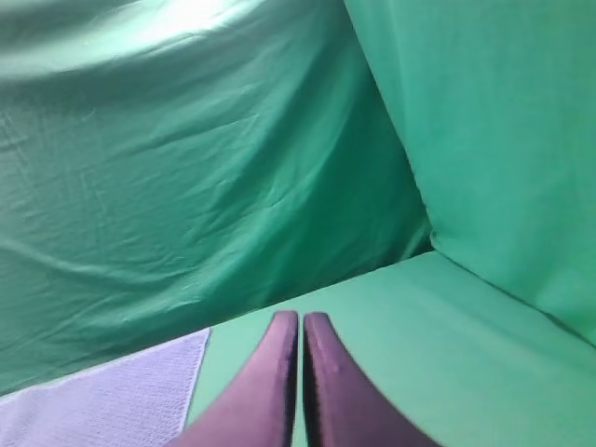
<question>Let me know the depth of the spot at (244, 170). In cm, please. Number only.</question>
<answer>73.1</answer>
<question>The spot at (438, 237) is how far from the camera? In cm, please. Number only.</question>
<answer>71.5</answer>
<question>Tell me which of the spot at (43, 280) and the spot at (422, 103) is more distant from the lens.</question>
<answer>spot at (43, 280)</answer>
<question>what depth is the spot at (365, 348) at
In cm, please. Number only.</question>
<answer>53.4</answer>
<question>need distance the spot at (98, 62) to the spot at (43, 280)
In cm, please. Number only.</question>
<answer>36.8</answer>
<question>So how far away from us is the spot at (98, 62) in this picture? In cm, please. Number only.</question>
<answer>69.3</answer>
